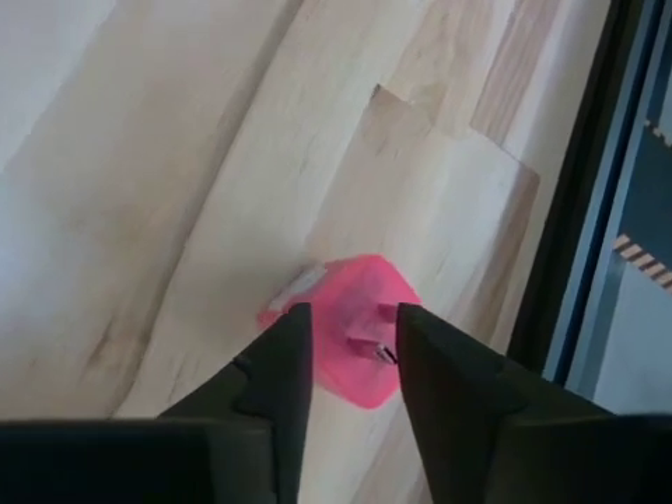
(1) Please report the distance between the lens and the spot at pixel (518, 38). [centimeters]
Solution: approximately 21 centimeters
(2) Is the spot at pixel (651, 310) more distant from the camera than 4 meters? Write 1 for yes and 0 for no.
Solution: 0
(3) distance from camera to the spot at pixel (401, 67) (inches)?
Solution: approximately 7 inches
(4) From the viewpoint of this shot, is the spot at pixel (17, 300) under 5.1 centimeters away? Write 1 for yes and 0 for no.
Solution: 0
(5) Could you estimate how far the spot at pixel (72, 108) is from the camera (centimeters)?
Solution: approximately 13 centimeters
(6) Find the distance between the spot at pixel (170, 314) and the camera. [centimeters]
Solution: approximately 14 centimeters
